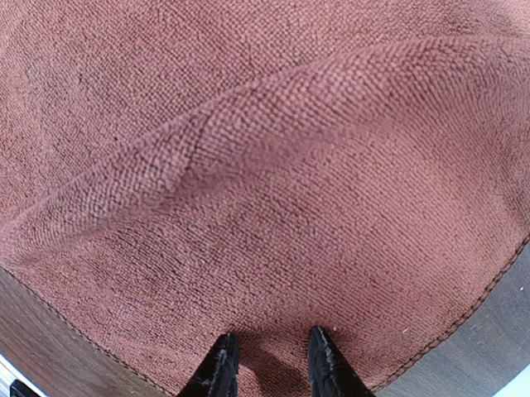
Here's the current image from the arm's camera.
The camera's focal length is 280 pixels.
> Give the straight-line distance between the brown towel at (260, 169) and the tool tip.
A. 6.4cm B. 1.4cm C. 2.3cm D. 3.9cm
A
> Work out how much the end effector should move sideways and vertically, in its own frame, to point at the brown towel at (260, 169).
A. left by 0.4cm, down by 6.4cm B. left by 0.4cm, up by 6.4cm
B
